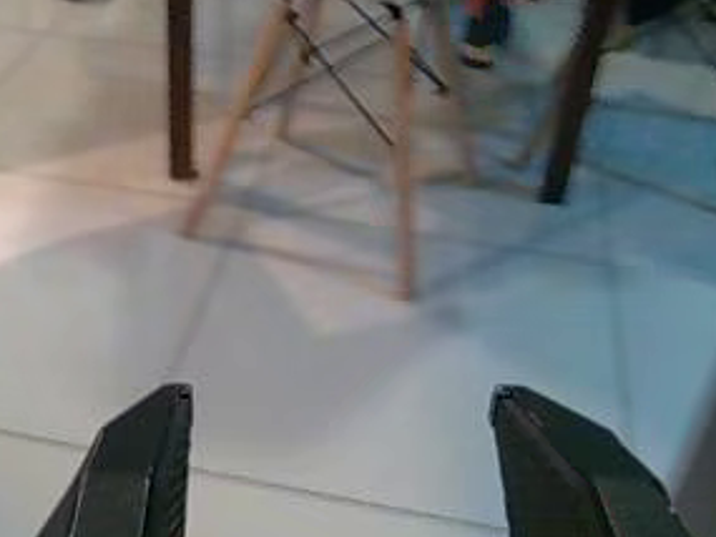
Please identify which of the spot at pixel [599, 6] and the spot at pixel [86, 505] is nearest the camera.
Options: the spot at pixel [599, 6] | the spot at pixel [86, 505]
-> the spot at pixel [86, 505]
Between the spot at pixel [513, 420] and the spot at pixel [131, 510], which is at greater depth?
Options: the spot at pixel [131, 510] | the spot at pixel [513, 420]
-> the spot at pixel [513, 420]
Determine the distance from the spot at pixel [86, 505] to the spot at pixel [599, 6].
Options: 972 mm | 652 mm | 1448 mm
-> 1448 mm
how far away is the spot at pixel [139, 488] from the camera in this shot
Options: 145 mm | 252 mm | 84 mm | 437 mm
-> 84 mm
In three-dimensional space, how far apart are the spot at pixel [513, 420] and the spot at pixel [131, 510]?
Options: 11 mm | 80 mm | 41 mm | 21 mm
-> 41 mm
